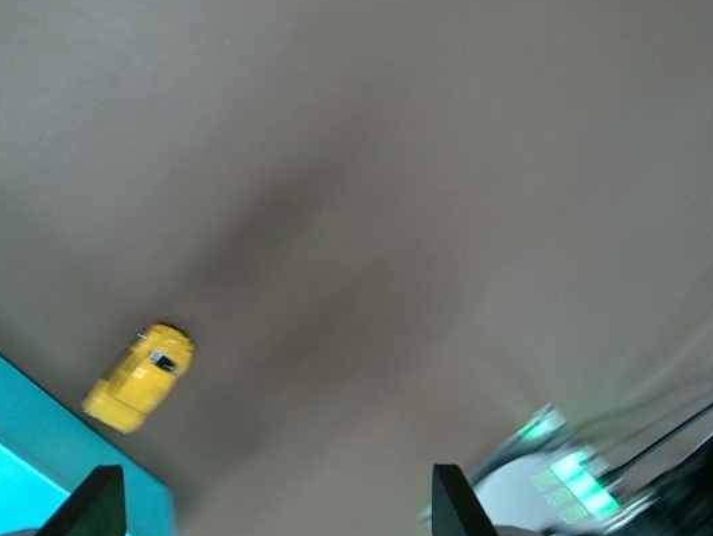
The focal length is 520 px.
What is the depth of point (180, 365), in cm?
39.1
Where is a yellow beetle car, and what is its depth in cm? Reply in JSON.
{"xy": [121, 399], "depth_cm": 37.9}
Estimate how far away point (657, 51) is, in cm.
41.2
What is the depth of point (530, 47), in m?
0.39
